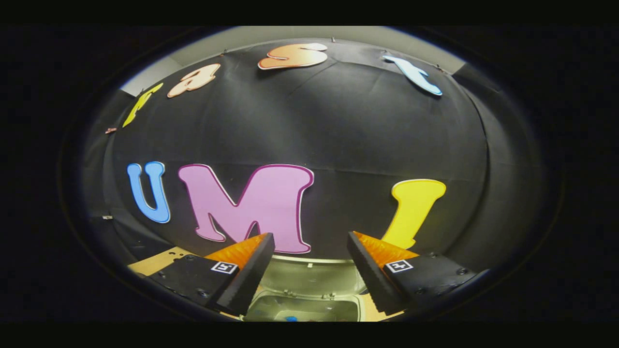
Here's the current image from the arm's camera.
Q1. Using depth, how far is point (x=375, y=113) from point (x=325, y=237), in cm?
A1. 32.2 cm.

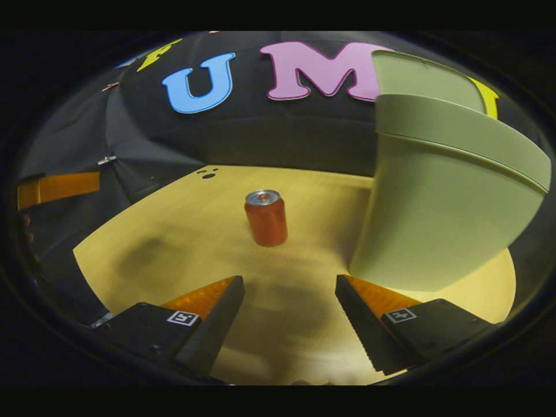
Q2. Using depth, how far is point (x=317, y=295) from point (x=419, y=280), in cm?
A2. 14.6 cm.

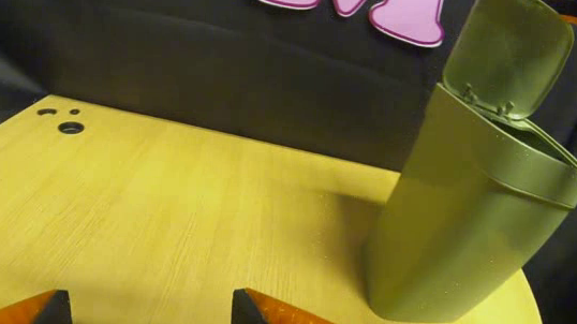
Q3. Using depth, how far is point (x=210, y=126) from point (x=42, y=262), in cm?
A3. 46.5 cm.

